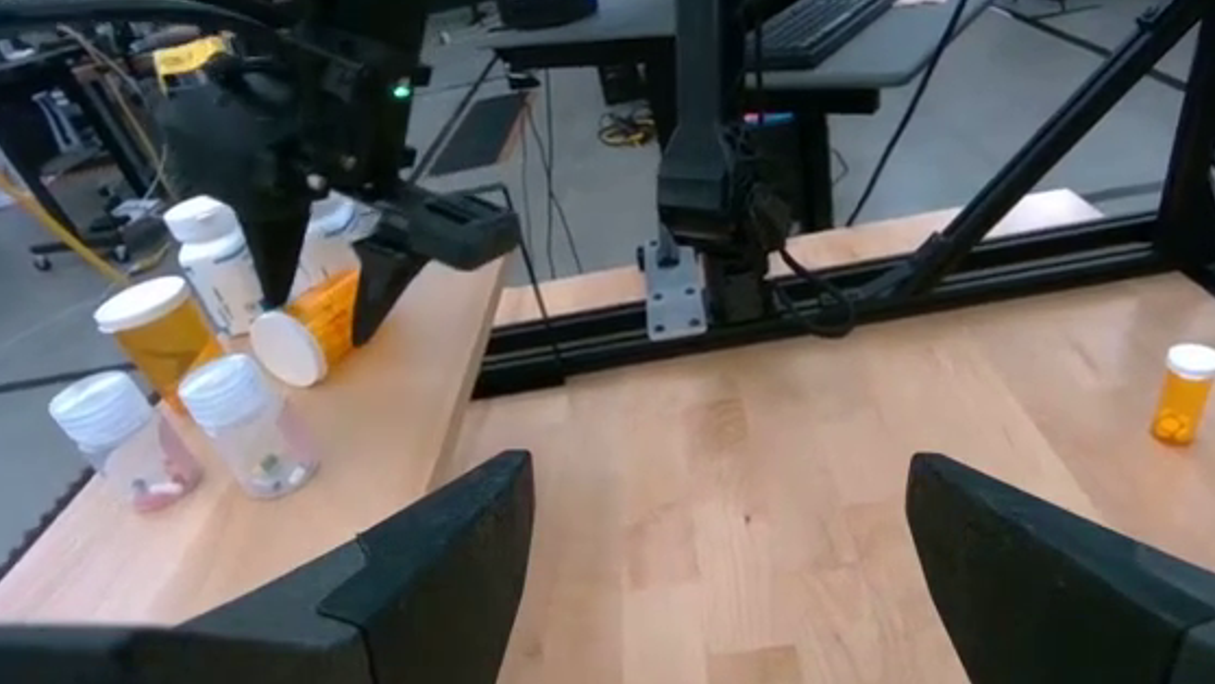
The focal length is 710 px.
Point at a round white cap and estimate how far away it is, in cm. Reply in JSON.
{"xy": [288, 351], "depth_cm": 38.5}
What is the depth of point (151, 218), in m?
3.620
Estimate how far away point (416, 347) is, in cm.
40.8
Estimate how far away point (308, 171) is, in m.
0.300
